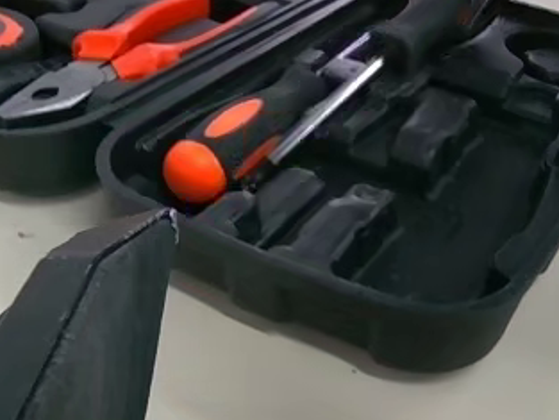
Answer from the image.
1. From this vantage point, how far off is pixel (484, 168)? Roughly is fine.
roughly 26 centimetres
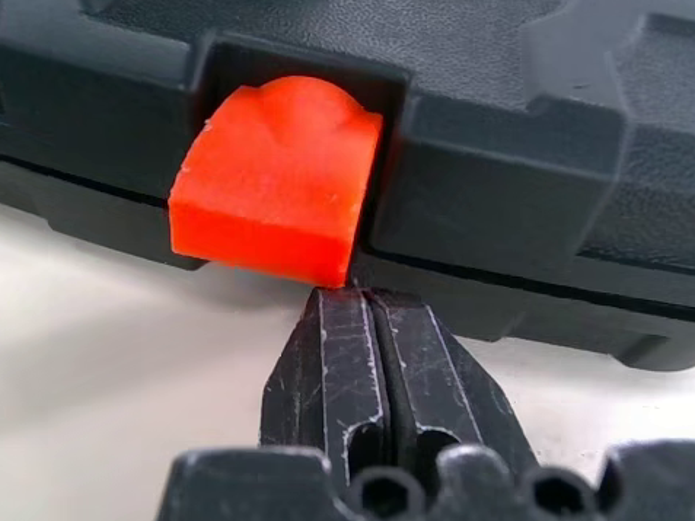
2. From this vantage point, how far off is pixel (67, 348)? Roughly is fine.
roughly 12 centimetres
